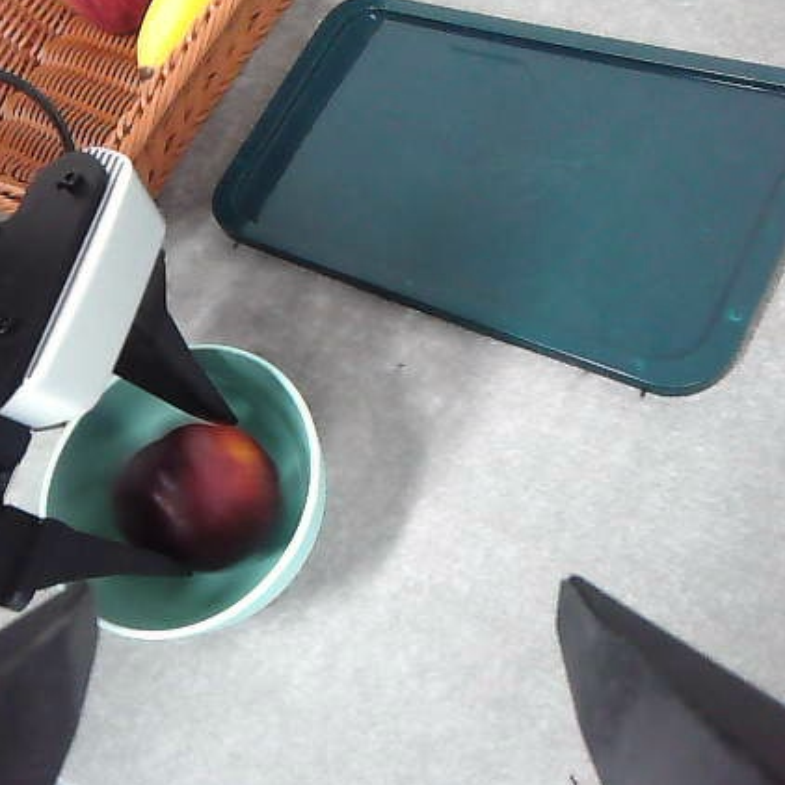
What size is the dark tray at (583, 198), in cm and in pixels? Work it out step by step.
True size ≈ 26.7 cm
Edge pixels: (289, 76), (782, 251)
Size in the image = √((782 − 289)² + (251 − 76)²) = 523 px
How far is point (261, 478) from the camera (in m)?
0.331
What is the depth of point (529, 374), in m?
0.361
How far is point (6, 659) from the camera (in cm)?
9.7
